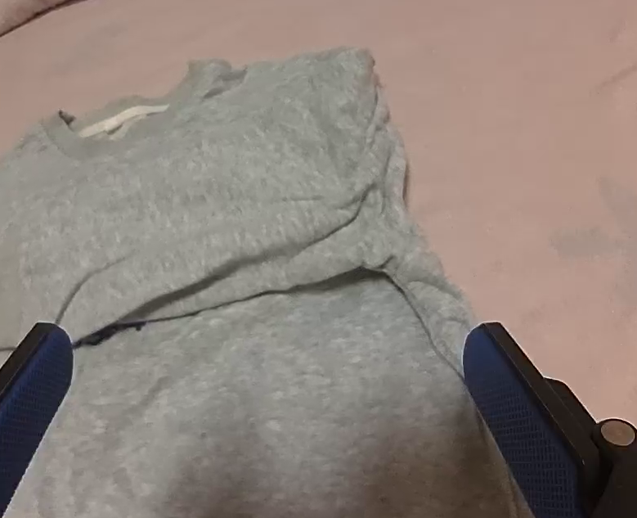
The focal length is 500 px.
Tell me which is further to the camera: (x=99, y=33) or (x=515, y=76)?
(x=99, y=33)

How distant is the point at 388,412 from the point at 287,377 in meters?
0.05

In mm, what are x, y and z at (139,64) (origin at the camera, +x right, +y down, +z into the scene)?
(-163, -176, 417)

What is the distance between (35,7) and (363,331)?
1.995 ft

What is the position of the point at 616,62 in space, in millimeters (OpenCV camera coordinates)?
(216, -130, 295)

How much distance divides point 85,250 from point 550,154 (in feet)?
0.94

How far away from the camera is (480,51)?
33.0cm

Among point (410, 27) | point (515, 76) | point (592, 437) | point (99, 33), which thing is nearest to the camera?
point (592, 437)

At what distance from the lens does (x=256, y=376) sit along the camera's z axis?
239 millimetres

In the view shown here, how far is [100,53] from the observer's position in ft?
1.47

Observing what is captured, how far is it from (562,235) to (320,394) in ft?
0.48

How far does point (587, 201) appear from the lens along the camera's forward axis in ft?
0.82

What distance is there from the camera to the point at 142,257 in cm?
27.1

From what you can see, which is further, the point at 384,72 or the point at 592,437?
the point at 384,72

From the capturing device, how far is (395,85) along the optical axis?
330 millimetres

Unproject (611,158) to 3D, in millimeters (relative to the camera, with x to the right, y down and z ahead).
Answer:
(175, -53, 260)

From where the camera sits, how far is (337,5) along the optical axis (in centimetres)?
39.7

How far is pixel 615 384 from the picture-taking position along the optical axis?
0.20 metres

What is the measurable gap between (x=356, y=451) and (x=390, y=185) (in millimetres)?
137

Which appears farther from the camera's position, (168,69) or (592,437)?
(168,69)

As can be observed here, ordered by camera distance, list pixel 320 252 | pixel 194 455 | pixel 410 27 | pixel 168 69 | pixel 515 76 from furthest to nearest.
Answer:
pixel 168 69 > pixel 410 27 > pixel 515 76 > pixel 320 252 > pixel 194 455

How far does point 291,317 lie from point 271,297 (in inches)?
0.66

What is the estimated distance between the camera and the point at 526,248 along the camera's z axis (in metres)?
0.25
